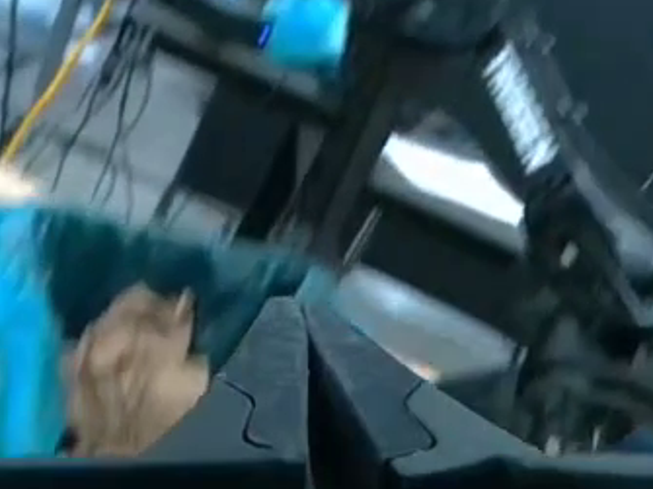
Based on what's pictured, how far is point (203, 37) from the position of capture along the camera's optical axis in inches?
34.62

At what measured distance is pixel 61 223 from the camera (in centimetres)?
32.9

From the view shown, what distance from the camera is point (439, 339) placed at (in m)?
2.651

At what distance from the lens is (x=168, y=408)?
350mm

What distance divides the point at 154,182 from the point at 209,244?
2.196 meters

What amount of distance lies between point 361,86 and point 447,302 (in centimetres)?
227.8

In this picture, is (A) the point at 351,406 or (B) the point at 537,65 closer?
(A) the point at 351,406

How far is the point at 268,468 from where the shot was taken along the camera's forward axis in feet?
0.116

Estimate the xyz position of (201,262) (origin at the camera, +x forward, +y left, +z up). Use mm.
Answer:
(371, 75, -10)

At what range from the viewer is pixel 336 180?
58.4cm

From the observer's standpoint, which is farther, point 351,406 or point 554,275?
point 554,275

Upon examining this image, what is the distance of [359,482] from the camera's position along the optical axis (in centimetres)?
7.0

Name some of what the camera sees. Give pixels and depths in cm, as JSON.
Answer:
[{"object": "bin", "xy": [2, 334], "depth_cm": 24.4}]

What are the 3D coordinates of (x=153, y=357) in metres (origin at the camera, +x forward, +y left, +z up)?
(0.356, 0.100, -0.065)

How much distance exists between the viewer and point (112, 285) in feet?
1.163

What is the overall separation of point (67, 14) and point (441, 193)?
191.9 centimetres

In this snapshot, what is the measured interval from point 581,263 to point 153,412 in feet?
0.915

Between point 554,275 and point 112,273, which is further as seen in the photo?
point 554,275
